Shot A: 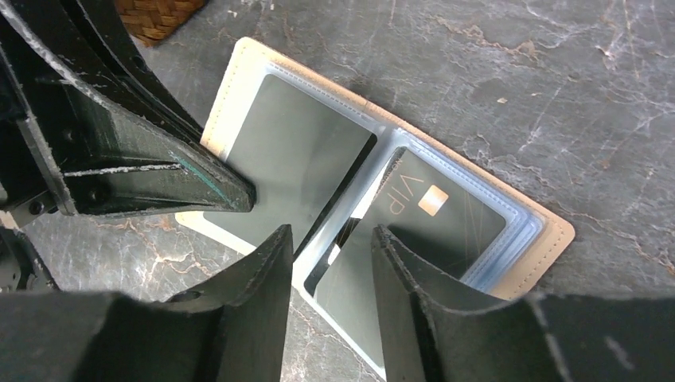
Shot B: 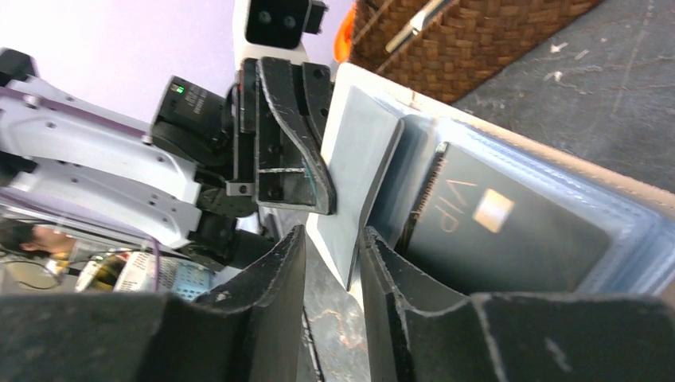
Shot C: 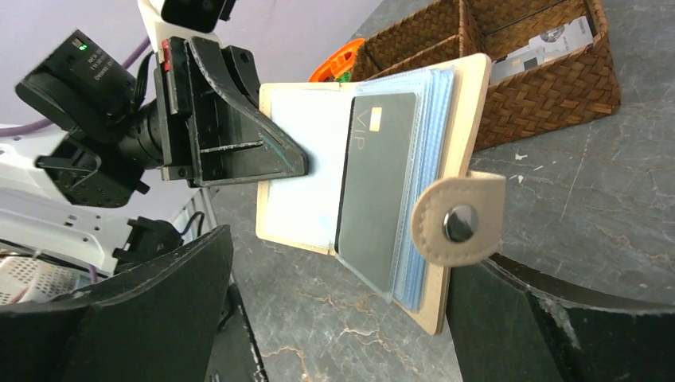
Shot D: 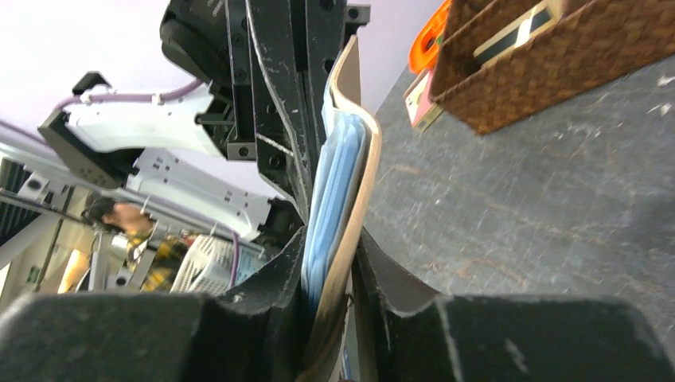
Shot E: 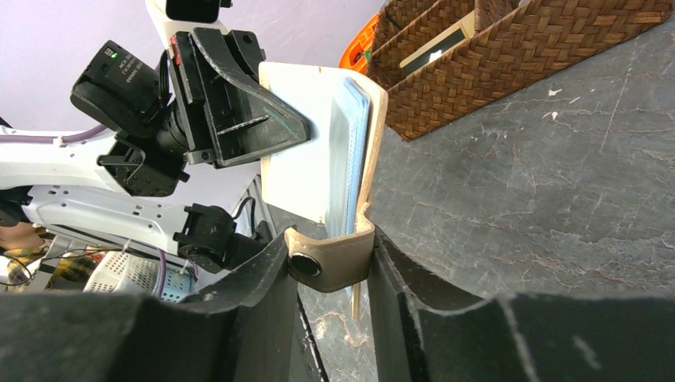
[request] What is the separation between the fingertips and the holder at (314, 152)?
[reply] 8.1 centimeters
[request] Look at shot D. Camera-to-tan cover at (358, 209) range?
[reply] 9.6 centimeters
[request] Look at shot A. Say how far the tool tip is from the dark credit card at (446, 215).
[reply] 4.8 centimeters
